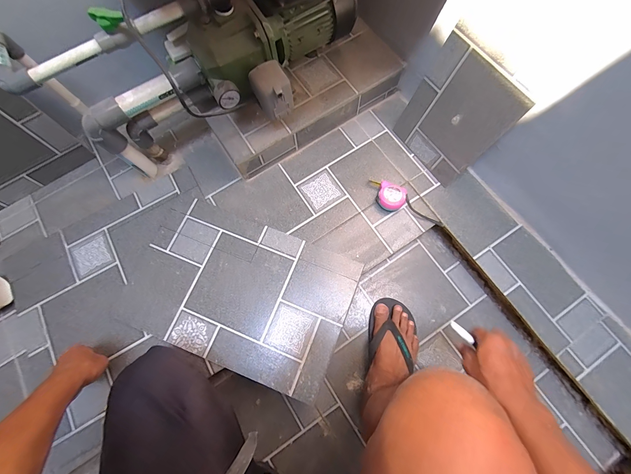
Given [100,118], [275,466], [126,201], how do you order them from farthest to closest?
[126,201] > [275,466] > [100,118]

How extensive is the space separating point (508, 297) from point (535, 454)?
397mm

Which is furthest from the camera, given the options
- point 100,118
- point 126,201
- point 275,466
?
point 126,201

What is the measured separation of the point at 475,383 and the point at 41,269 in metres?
0.93

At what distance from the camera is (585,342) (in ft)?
1.95

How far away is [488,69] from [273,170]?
0.51 m

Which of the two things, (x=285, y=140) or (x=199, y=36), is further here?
(x=285, y=140)

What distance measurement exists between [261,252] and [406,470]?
0.52 metres

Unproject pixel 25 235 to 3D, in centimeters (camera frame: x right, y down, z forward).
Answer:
(-74.8, -0.3, 71.5)

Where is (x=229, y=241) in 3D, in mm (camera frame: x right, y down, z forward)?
(-206, 12, 664)

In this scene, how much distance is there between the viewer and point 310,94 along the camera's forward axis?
2.291 ft

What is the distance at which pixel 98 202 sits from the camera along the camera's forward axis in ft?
2.32

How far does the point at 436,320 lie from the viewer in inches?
26.94

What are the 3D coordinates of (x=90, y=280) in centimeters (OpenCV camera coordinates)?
(-53.6, 10.4, 66.0)

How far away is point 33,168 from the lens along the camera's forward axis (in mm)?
693

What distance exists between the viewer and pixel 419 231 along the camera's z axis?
0.68 meters

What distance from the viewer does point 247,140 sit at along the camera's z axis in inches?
26.21

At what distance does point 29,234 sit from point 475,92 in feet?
3.65

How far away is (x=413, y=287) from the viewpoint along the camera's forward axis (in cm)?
70.5

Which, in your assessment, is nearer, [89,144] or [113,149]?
[113,149]

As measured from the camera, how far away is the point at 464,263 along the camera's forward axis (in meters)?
0.72

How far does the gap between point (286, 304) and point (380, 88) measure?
23.77 inches
